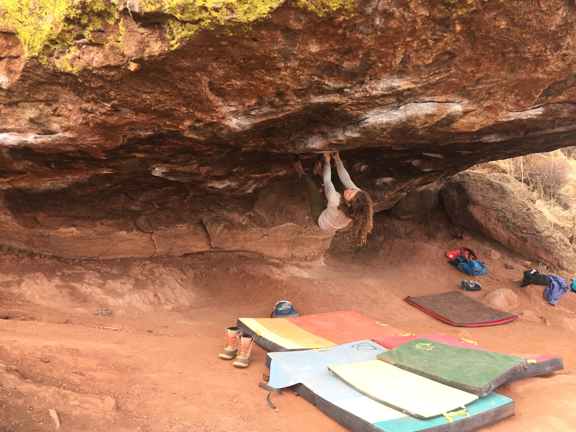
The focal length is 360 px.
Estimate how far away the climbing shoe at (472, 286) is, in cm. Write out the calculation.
Edges: (460, 285), (481, 286)
True span across the view ≈ 34.9 cm
Span in the image = √((481 - 460)² + (286 - 285)²) = 21 px
Distance = focal length · true span / span in the image = 360 · 34.9 / 21 = 598.3 cm
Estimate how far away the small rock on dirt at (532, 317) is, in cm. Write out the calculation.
Edges: (520, 315), (541, 319)
True span across the view ≈ 29.4 cm
Span in the image = √((541 - 520)² + (319 - 315)²) = 21 px
Distance = focal length · true span / span in the image = 360 · 29.4 / 21 = 504.0 cm
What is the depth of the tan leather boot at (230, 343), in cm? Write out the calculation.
Edges: (235, 326), (226, 359)
True span across the view ≈ 30.5 cm
Span in the image = √((235 - 226)² + (359 - 326)²) = 34 px
Distance = focal length · true span / span in the image = 360 · 30.5 / 34 = 322.9 cm
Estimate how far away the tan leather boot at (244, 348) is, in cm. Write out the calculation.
Edges: (247, 334), (240, 367)
True span across the view ≈ 29.4 cm
Span in the image = √((247 - 240)² + (367 - 334)²) = 34 px
Distance = focal length · true span / span in the image = 360 · 29.4 / 34 = 311.3 cm
